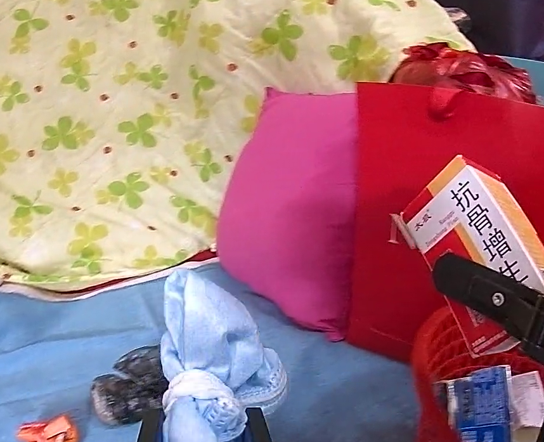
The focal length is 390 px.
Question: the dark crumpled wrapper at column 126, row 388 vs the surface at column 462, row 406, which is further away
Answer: The dark crumpled wrapper at column 126, row 388.

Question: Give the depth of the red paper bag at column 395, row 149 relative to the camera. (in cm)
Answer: 38.4 cm.

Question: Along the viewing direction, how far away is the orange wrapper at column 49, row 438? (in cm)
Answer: 31.2 cm.

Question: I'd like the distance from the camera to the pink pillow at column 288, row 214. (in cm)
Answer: 54.3 cm.

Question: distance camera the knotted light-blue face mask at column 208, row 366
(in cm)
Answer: 11.4 cm.

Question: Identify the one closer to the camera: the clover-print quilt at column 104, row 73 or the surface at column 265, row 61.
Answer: The surface at column 265, row 61.

